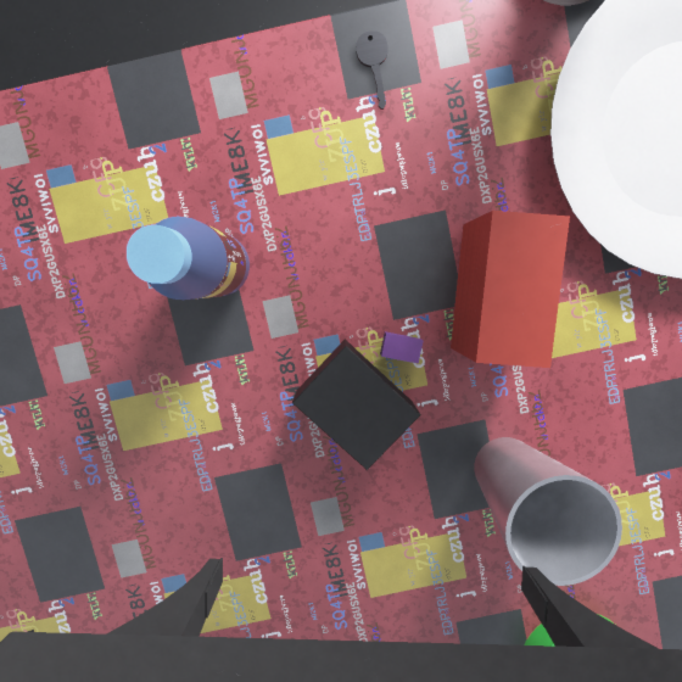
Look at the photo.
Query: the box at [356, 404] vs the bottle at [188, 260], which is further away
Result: the box
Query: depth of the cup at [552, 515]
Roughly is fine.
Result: 355 mm
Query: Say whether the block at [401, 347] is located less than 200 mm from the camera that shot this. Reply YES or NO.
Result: NO
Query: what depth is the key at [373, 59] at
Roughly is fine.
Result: 360 mm
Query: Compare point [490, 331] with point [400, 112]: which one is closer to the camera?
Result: point [490, 331]
